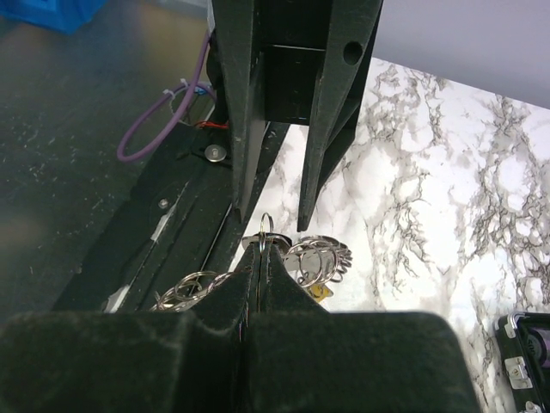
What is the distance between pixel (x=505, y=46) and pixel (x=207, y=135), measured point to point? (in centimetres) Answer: Approximately 54.5 cm
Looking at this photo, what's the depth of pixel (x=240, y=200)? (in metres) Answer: Approximately 0.162 m
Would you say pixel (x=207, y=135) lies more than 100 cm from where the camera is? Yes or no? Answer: No
